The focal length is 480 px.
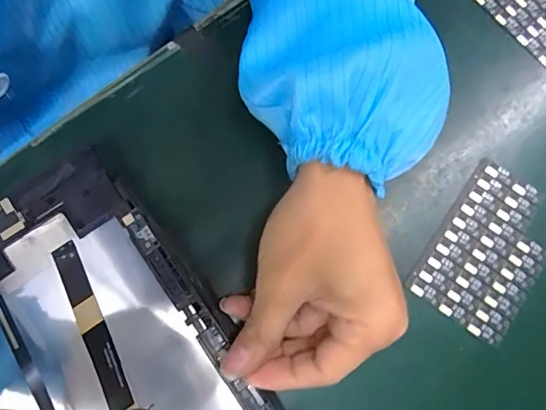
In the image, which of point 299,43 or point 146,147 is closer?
point 299,43

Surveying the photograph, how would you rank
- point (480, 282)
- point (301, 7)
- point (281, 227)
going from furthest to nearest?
1. point (480, 282)
2. point (301, 7)
3. point (281, 227)

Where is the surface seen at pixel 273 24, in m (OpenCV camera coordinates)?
(0.000, -0.093, 0.251)

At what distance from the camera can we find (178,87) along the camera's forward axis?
31.7 centimetres

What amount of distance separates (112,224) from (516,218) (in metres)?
0.245

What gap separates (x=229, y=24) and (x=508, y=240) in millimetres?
226

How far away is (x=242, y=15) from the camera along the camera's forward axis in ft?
1.072

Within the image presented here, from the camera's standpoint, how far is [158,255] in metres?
0.266

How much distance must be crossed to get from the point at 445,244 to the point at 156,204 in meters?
0.182

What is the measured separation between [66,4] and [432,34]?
0.669ft

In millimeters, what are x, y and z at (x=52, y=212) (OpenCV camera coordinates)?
(-125, 4, 265)

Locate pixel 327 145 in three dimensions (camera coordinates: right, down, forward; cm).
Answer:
(2.4, -2.7, 22.2)

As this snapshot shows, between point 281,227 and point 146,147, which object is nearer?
point 281,227

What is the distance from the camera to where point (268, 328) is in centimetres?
23.2

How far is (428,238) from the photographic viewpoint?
1.004 feet

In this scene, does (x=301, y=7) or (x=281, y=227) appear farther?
(x=301, y=7)

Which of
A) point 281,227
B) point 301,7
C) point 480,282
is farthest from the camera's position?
point 480,282

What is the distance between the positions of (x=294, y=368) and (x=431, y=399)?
125 mm

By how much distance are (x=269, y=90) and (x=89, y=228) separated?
0.126m

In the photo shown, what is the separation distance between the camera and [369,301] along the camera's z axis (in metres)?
0.212

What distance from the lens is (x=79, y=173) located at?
0.269m

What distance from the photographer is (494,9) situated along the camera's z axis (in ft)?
1.121

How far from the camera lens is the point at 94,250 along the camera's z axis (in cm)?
26.6
